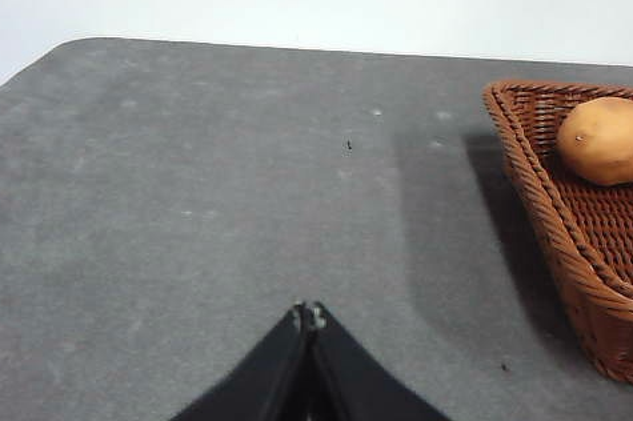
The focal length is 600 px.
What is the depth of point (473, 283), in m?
0.358
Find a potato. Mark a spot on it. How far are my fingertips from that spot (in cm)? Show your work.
Where the fingertips would meet: pixel (308, 323), depth ≈ 13.3 cm
Potato: pixel (611, 140), depth ≈ 40.8 cm
Ahead = object depth - fingertip depth = 40.8 - 13.3 = 27.5 cm
Right of the fingertips ≈ 20.3 cm
Down from the fingertips ≈ -6.7 cm
Distance = √(ahead² + right² + down²) = √(27.5² + 20.3² + (-6.7)²) = 34.8 cm
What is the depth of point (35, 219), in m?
0.392
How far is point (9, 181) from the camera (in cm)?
43.1
